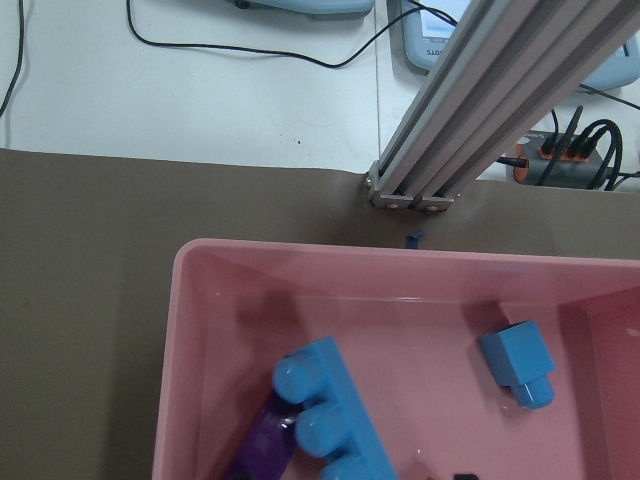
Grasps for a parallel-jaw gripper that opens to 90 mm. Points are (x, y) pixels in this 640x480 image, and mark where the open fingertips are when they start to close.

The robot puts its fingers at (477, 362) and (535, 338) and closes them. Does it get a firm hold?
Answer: No

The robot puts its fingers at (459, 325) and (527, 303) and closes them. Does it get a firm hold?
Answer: No

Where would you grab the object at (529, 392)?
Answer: [[464, 370], [555, 351]]

